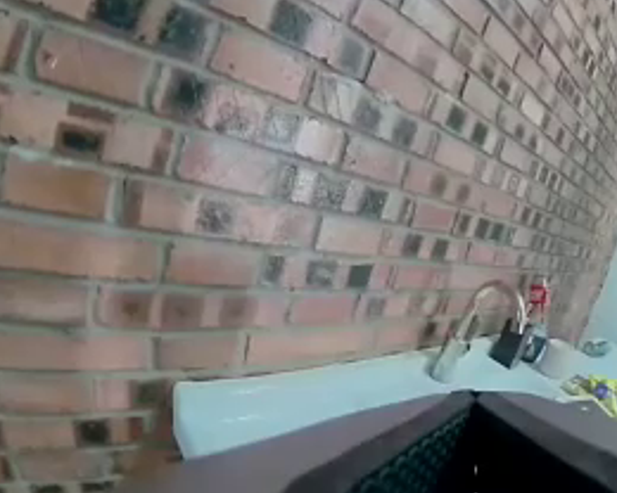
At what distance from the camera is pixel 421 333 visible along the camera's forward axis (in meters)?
0.741

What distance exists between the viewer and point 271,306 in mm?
543

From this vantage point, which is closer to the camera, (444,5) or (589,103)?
(444,5)

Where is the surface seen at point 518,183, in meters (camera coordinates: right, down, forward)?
(0.478, -0.149, 0.730)

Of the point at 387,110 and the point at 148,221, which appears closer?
the point at 148,221

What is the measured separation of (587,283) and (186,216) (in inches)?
63.09

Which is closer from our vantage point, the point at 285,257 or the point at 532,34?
the point at 285,257

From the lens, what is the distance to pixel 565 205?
894 millimetres

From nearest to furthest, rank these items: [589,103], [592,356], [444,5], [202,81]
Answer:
1. [202,81]
2. [444,5]
3. [589,103]
4. [592,356]

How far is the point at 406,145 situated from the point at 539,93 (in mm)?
415

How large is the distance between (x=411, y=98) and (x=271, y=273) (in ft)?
1.085

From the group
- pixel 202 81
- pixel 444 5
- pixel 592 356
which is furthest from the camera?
pixel 592 356

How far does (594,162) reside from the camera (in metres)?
0.916

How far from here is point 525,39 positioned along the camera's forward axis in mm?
568

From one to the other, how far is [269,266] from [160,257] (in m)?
0.139

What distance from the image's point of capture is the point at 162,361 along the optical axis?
1.619ft

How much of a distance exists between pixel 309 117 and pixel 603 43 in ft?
3.157

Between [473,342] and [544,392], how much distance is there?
9.13 inches

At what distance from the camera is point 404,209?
592 millimetres

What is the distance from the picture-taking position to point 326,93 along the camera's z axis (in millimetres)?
458

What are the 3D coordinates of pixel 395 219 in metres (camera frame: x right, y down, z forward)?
(0.140, -0.045, 0.592)

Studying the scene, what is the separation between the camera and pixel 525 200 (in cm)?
76.7

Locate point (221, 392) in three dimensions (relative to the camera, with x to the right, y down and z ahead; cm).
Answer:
(-13.0, 20.2, 52.9)
